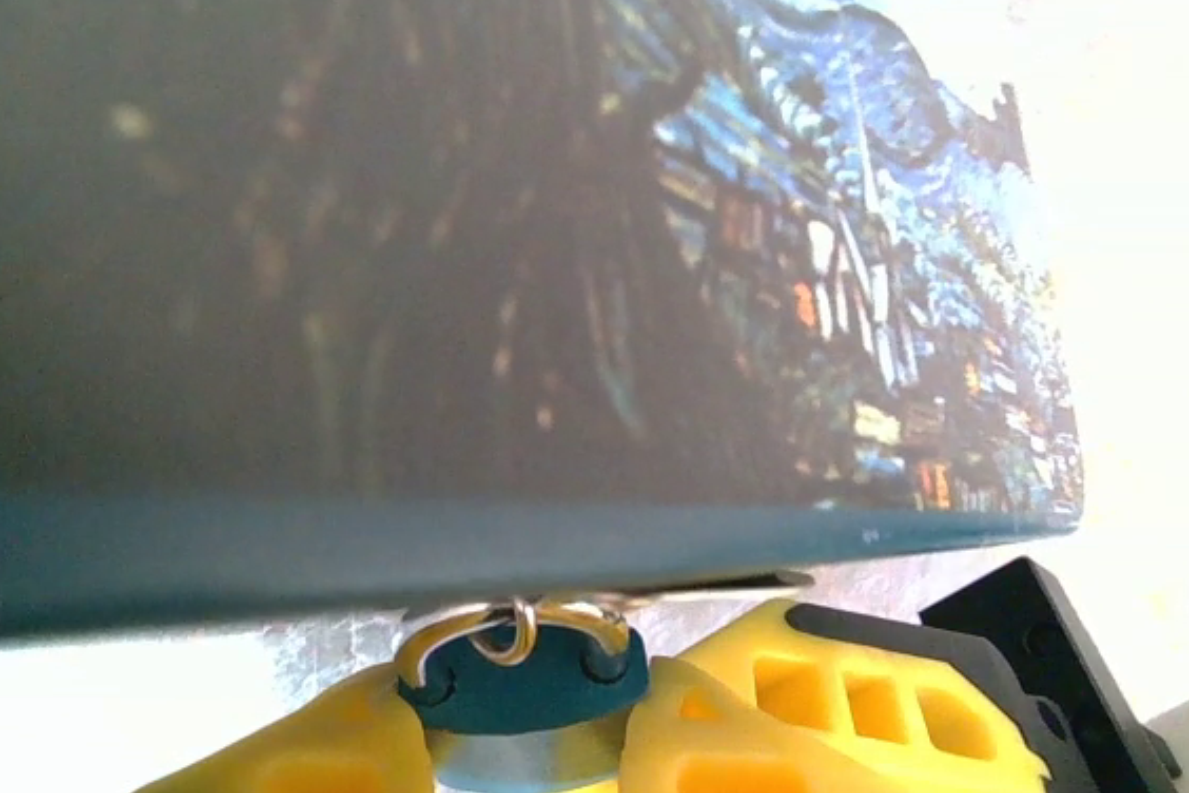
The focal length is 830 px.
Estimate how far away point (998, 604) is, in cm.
15.1
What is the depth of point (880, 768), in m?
0.106
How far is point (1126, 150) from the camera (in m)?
0.573
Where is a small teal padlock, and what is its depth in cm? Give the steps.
Pixel: (521, 692)
Edge pixels: (403, 697), (641, 697)
Span in pixels = 641 - 403 = 238 px
Actual span ≈ 2.4 cm
Distance = focal length * actual span / span in pixels = 830 * 2.4 / 238 = 8.4 cm
